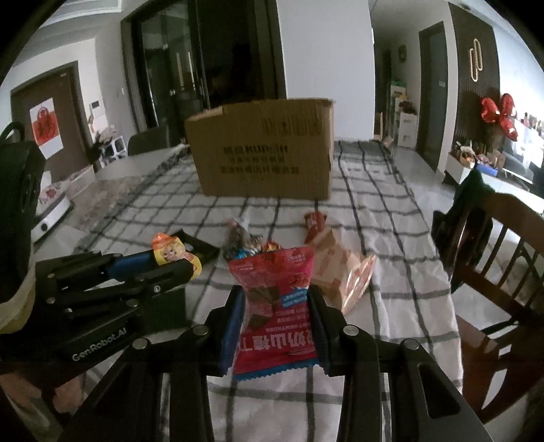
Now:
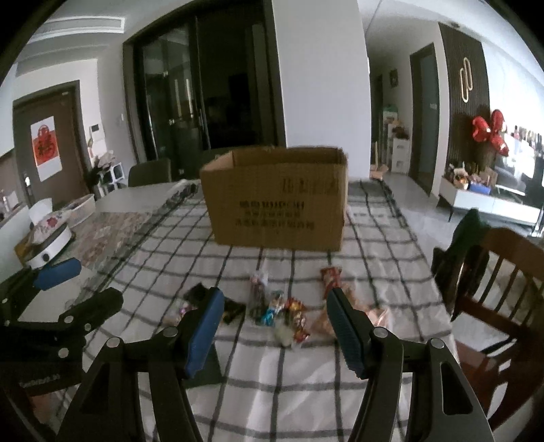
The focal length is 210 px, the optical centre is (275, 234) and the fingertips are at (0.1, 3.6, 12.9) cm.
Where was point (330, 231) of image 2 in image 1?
[316, 176]
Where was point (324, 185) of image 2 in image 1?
[307, 125]
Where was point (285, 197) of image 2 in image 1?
[268, 140]
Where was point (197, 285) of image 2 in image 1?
[178, 231]
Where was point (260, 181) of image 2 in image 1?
[243, 124]
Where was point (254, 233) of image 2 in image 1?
[239, 181]
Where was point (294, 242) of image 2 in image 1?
[280, 189]
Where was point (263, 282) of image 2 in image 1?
[243, 226]
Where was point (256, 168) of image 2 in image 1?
[239, 111]
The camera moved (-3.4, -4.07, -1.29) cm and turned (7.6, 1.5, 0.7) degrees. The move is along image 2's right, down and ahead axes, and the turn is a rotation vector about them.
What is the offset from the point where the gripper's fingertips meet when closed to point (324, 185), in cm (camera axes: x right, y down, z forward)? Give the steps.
In image 1: (307, 125)
Lens distortion: too large to triangulate
Estimated depth ≈ 28.0 cm
Right of the camera ≈ 6.8 cm
Down from the camera ≈ -6.7 cm
From the fingertips = (right, down, depth) − fingertips = (6.8, -6.7, 28.0) − (0.1, 3.6, 12.9) = (6.7, -10.3, 15.1) cm
Would closing now pinch that exact spot? no
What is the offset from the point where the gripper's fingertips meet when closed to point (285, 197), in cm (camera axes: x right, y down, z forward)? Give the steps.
In image 1: (268, 140)
Lens distortion: too large to triangulate
Estimated depth ≈ 30.4 cm
Right of the camera = (x − centre x) × depth / focal length = (285 − 275) × 30.4 / 210 = 1.4 cm
Down from the camera = (y − centre y) × depth / focal length = (197 − 234) × 30.4 / 210 = -5.4 cm
From the fingertips = (right, down, depth) − fingertips = (1.4, -5.4, 30.4) − (0.1, 3.6, 12.9) = (1.3, -9.0, 17.5) cm
Would closing now pinch that exact spot? no
